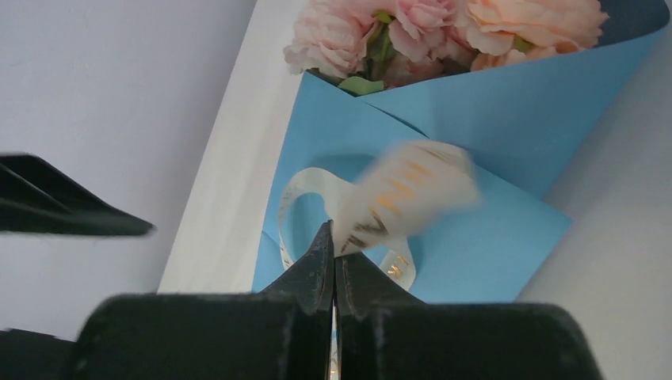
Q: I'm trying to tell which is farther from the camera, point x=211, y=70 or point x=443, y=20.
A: point x=211, y=70
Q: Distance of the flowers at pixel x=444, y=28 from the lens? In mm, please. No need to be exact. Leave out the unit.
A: 199
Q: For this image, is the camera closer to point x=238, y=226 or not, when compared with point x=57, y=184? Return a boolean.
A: false
